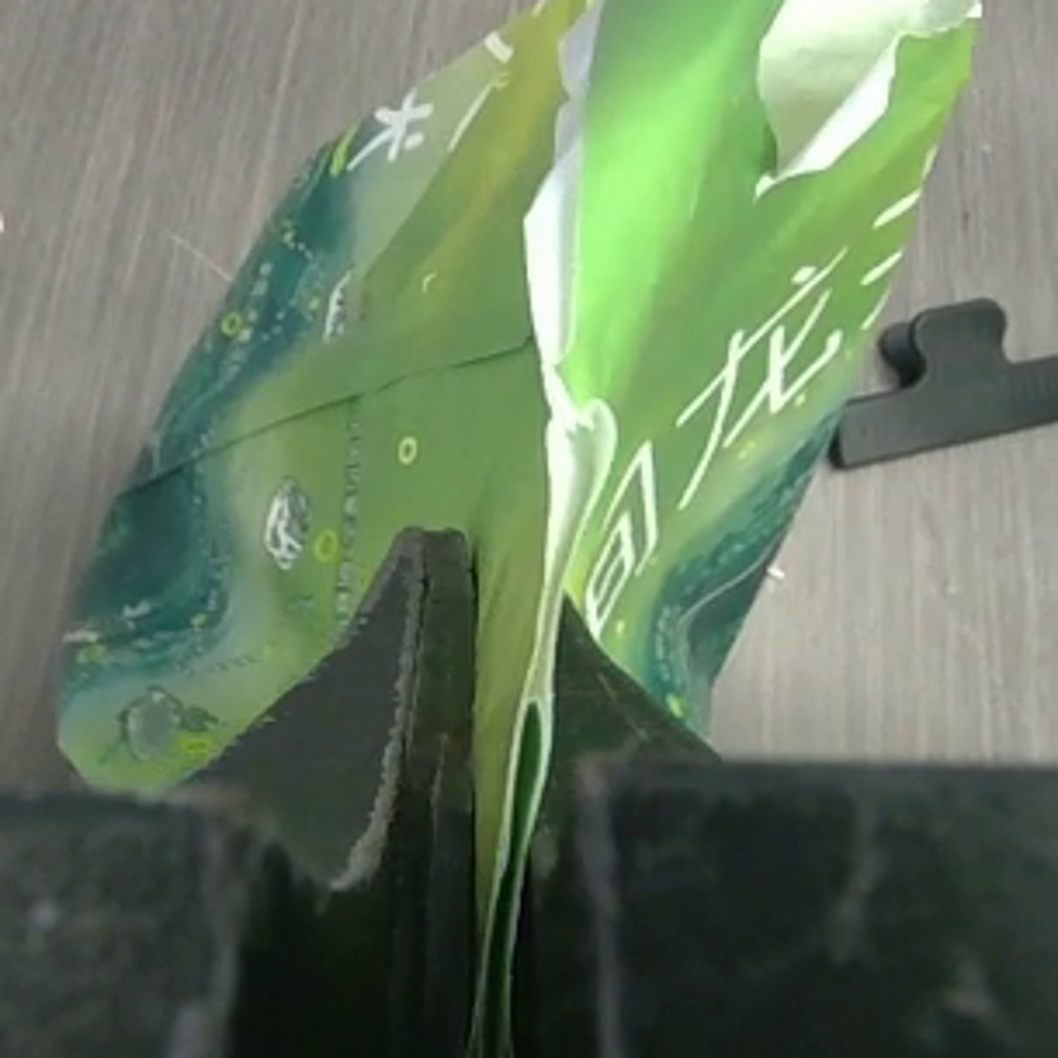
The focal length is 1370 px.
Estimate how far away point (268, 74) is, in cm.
44.7
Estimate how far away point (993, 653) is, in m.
0.42
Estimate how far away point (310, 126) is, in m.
0.44
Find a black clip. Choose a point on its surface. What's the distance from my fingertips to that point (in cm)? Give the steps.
Where the fingertips would meet: at (471, 566), depth ≈ 14.9 cm
Black clip: at (966, 393), depth ≈ 44.0 cm
Ahead = object depth − fingertip depth = 44.0 − 14.9 = 29.1 cm
Right of the fingertips ≈ 15.3 cm
Down from the fingertips ≈ -2.0 cm
Straight-line distance = √(ahead² + right² + down²) = √(29.1² + 15.3² + (-2.0)²) = 32.9 cm
